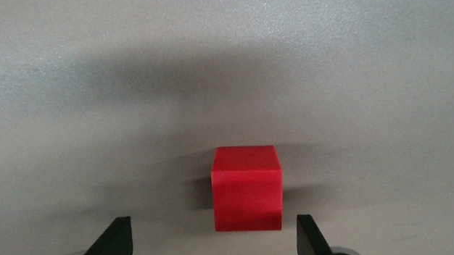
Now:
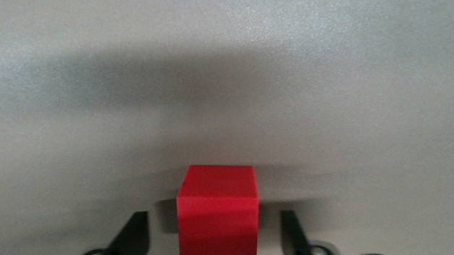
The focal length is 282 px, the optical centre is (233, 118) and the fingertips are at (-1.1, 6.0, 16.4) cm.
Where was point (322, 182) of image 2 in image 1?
[336, 158]
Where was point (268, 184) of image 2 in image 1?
[288, 161]
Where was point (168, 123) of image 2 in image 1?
[189, 111]
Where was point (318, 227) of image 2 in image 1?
[335, 200]
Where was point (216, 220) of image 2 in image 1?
[246, 191]
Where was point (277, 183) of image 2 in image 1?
[296, 160]
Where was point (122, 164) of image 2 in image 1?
[145, 150]
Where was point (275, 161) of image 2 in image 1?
[294, 141]
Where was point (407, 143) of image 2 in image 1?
[413, 119]
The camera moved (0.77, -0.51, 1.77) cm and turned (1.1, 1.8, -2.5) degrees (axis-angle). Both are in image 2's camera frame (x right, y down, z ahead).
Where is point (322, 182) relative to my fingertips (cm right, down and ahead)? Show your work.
Match in image 1: (336, 158)
Lens distortion: small
With the camera's turn undone = (336, 158) rotated by (-1.1, -1.8, 2.5) degrees = (324, 167)
Disparity in y = 167 - 182 = -15 px
Pixels from centre = 167 - 118 = 49 px
Depth = (focal length * move down - pixels from centre * move ahead) / disparity = (282 * (-0.51) - 49 * 1.77) / (-15) = (-143.82 - 86.73) / (-15) = -230.55 / (-15) = 15.4 cm
Right of the camera = (x - centre x) * depth / focal length = (322 - 233) * 15.4 / 282 = 4.9 cm
Down from the camera = (y - centre y) * depth / focal length = (182 - 118) * 15.4 / 282 = 3.5 cm
Offset = (right, down, depth) - fingertips = (4.9, 3.5, 15.4) - (-1.1, 6.0, 16.4) = (6.0, -2.5, -1.0) cm
If I closed now, would that point be between the fingertips? no
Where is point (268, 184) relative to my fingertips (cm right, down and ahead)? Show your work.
Match in image 1: (288, 161)
Lens distortion: small
With the camera's turn undone = (288, 161) rotated by (-1.1, -1.8, 2.5) degrees = (277, 168)
Disparity in y = 168 - 184 = -16 px
Pixels from centre = 168 - 118 = 50 px
Depth = (focal length * move down - pixels from centre * move ahead) / disparity = (282 * (-0.51) - 50 * 1.77) / (-16) = (-143.82 - 88.5) / (-16) = -232.32 / (-16) = 14.5 cm
Right of the camera = (x - centre x) * depth / focal length = (268 - 233) * 14.5 / 282 = 1.8 cm
Down from the camera = (y - centre y) * depth / focal length = (184 - 118) * 14.5 / 282 = 3.4 cm
Offset = (right, down, depth) - fingertips = (1.8, 3.4, 14.5) - (-1.1, 6.0, 16.4) = (2.9, -2.6, -1.9) cm
If I closed now, would that point be between the fingertips? no
